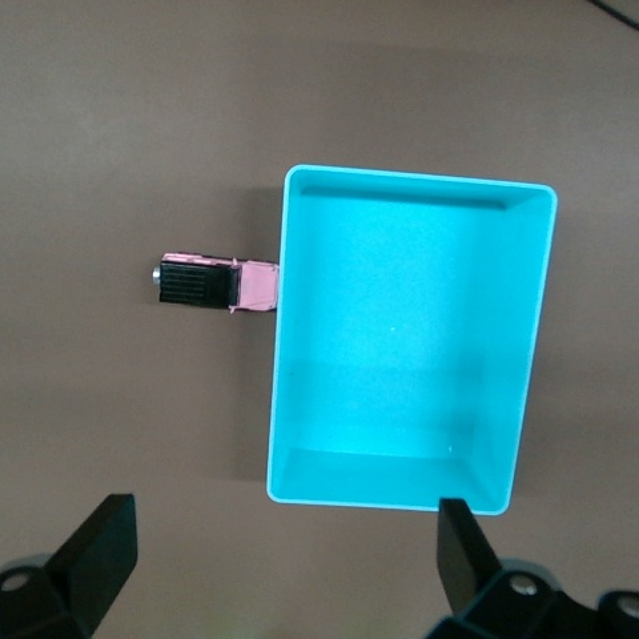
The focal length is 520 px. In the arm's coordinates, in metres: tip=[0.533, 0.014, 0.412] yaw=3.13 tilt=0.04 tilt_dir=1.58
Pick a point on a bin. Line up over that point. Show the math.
Bin: pixel (278, 400)
Going straight down, the gripper lands at: (311, 317)
Gap right in the picture ≈ -0.032 m
Gap up in the picture ≈ -0.069 m
Picture right, in the arm's axes = (cos(yaw), sin(yaw)) = (cos(3.13), sin(3.13)) = (-1.000, 0.012)
Picture up, in the arm's axes = (-sin(yaw), cos(yaw)) = (-0.012, -1.000)
Move = gap right × picture right + gap up × picture up = -0.032 × (-1.000, 0.012) + (-0.069) × (-0.012, -1.000) = (0.033, 0.069) m
Goal = tip + move = (0.533, 0.014) + (0.033, 0.069) = (0.566, 0.083) m
Distance to move = √(0.033² + 0.069²) = 0.076 m
Lined up already (within 0.02 m)? 0.076 ≥ 0.02, so no
